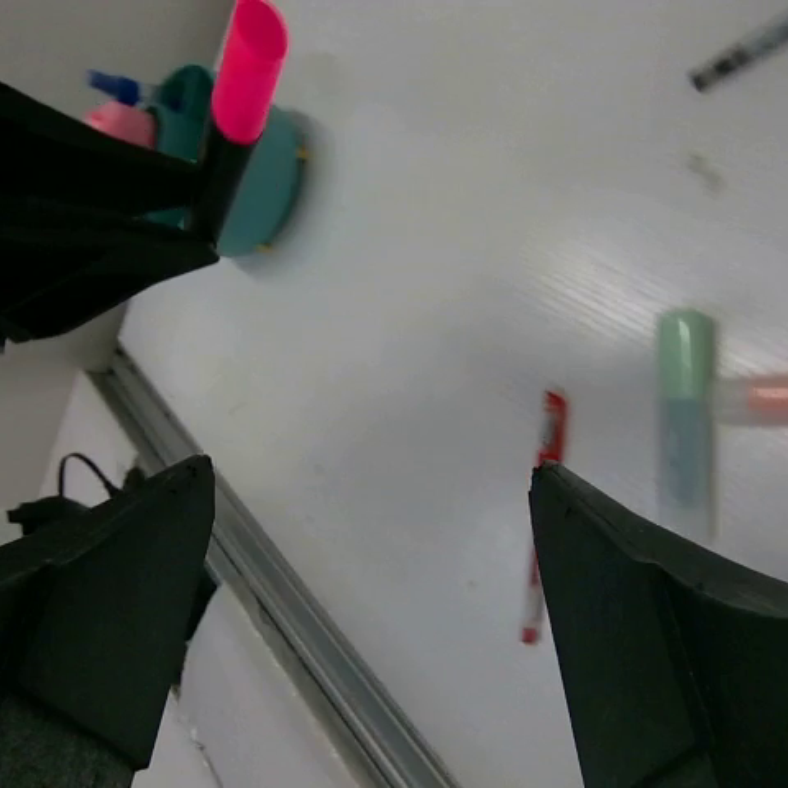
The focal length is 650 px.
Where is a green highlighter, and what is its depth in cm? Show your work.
Pixel: (685, 329)
Edge pixels: (659, 426), (711, 426)
Span in pixels = 711 − 659 = 52 px
True span ≈ 2.4 cm
Distance from the camera = focal length × true span ÷ span in pixels = 650 × 2.4 ÷ 52 = 30.0 cm
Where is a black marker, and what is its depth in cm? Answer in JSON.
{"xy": [754, 48], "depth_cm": 32.2}
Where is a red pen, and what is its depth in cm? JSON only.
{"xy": [554, 434], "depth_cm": 37.8}
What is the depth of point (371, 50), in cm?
52.1
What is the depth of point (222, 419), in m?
0.614
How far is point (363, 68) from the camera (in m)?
0.526
